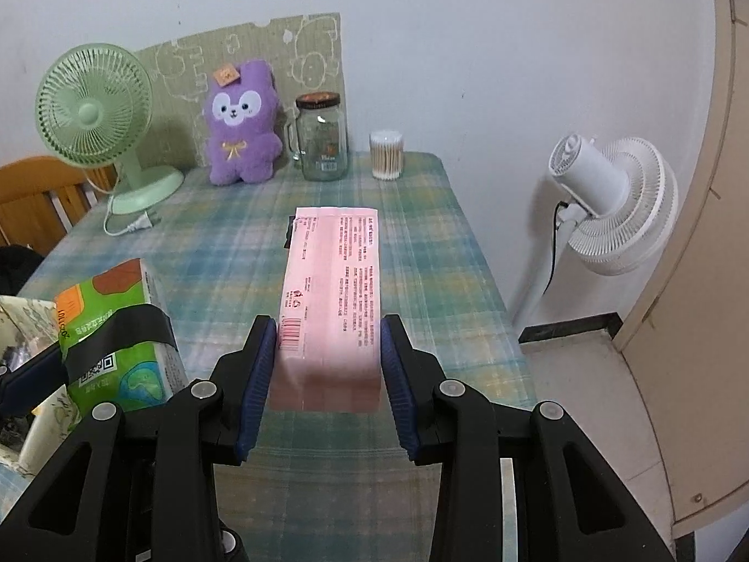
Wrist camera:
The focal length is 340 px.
Seen through the back of a slide of this image, which side holds the green pack at (x=139, y=376), right or left? Format: JSON -> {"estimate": "right"}
Which side of the green pack at (x=139, y=376), left or right in the camera view, faces away from the long pink tissue pack at (x=328, y=356)? Format: JSON -> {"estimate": "left"}
